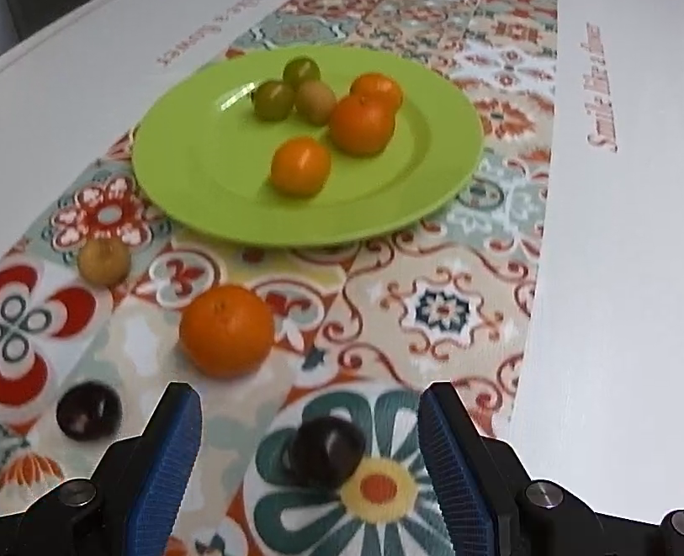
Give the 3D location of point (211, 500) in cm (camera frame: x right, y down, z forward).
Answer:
(-4.9, 8.6, 18.3)

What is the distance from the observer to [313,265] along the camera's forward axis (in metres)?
0.261

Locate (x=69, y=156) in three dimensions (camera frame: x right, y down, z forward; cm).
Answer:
(-19.7, -8.7, 33.1)

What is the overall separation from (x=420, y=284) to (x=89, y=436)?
16.6 cm

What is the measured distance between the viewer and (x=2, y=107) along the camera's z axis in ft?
1.291

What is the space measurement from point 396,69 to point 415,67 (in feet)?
0.045

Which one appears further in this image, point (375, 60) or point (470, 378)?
point (375, 60)

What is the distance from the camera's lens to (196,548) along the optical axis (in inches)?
6.70

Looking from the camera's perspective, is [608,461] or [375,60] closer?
[608,461]

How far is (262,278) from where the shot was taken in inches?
10.08

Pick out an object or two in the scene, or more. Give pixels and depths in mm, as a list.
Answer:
- green plate [210,172]: 300 mm
- kiwi [105,260]: 237 mm

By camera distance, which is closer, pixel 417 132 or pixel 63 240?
pixel 63 240

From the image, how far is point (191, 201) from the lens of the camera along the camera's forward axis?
0.884 feet

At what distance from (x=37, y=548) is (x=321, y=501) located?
0.448ft

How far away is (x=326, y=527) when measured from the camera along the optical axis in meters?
0.177

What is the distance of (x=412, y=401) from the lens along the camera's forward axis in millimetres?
212

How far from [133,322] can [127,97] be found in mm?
235

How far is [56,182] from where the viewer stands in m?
0.311
